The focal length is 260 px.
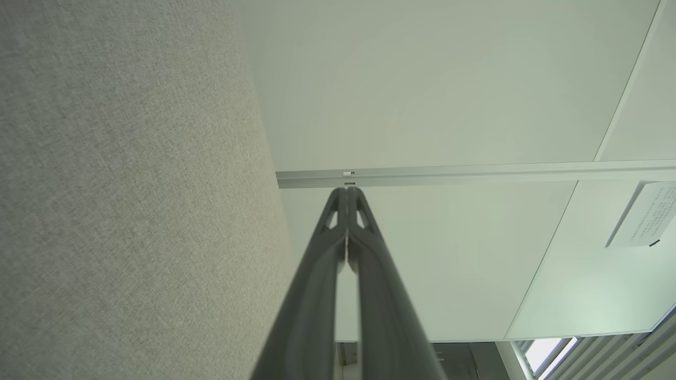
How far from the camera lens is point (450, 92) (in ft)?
2.243

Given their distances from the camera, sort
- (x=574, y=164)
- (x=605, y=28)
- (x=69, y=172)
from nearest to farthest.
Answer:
(x=69, y=172) < (x=605, y=28) < (x=574, y=164)

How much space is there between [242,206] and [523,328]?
61.12 inches

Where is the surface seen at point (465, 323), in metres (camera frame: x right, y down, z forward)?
(0.617, 0.692, 1.226)

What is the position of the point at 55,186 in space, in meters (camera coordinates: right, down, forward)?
(-0.139, 0.003, 0.120)

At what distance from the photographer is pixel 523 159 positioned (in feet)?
2.542

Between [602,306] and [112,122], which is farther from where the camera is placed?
[602,306]

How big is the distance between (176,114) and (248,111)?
0.497ft

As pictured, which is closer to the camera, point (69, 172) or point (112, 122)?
point (69, 172)

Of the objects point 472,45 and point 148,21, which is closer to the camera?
point 148,21

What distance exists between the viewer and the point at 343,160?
2.633 ft

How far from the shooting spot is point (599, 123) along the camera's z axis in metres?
0.699

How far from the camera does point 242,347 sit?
29.6cm

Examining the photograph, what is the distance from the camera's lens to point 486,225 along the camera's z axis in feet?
3.021

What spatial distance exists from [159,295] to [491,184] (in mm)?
912

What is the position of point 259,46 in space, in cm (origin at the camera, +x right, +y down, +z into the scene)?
(-19.7, -33.8, 64.1)

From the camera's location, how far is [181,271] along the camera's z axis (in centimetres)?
20.4

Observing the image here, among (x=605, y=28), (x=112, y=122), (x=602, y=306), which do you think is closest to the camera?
(x=112, y=122)

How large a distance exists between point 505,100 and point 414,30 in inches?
12.31

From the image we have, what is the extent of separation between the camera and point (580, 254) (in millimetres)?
980

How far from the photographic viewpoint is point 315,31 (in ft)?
2.038

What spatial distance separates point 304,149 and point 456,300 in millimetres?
962

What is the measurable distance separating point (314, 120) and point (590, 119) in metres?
0.777
